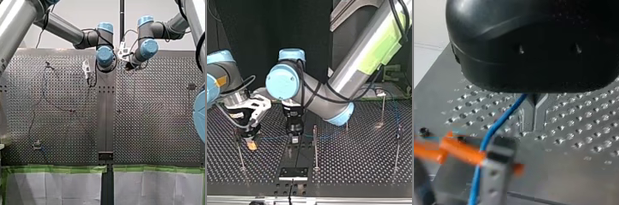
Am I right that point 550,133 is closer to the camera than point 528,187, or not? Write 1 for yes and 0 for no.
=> 0
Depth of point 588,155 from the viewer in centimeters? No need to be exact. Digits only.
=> 27
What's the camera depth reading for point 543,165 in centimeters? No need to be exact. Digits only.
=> 25
